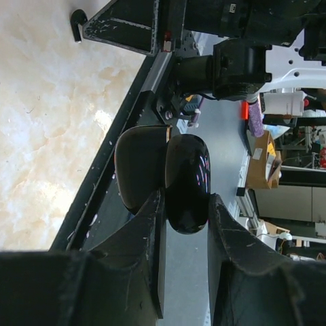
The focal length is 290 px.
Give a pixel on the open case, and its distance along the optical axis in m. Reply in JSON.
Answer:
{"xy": [187, 173], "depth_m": 0.129}

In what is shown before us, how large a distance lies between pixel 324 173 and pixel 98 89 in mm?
4555

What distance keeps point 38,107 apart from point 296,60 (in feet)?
1.110

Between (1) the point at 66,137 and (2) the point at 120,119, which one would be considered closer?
(1) the point at 66,137

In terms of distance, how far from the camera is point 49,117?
28.8 cm

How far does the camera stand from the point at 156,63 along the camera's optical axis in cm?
45.1

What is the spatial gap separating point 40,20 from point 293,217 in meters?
4.986

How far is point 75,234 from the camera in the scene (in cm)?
32.5

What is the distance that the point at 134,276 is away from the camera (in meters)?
0.065

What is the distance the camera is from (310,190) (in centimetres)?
432.2

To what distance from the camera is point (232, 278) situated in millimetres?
63

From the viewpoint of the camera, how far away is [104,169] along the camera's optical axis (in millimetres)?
365

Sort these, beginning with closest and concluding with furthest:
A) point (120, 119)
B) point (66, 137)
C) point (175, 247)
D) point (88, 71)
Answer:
point (66, 137) → point (88, 71) → point (120, 119) → point (175, 247)

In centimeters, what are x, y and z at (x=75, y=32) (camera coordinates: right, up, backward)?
(-9.0, 13.4, -30.9)

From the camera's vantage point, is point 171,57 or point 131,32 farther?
point 171,57

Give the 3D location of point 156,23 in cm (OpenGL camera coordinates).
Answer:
(-0.6, 12.7, -26.7)

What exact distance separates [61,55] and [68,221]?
0.553 feet

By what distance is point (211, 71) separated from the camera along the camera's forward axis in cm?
45.3
